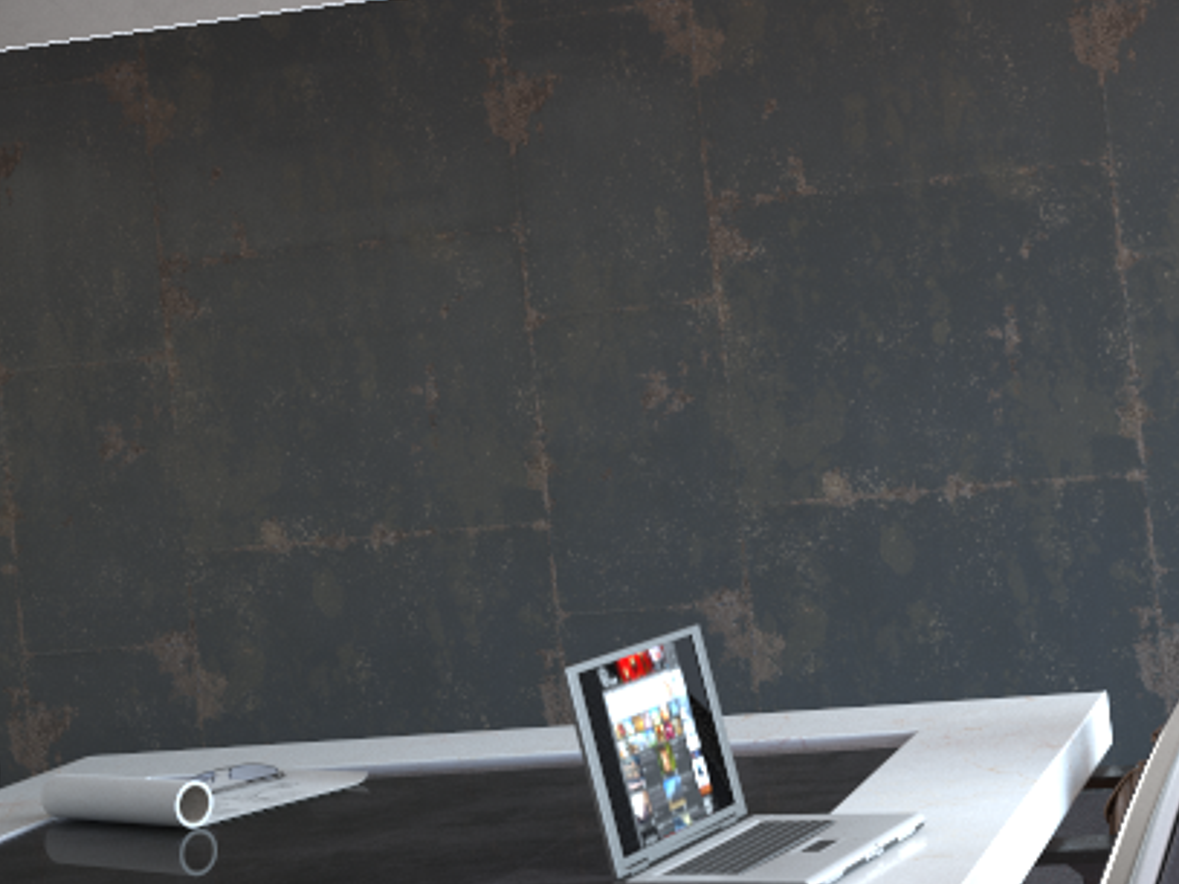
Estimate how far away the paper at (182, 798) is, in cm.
413.0
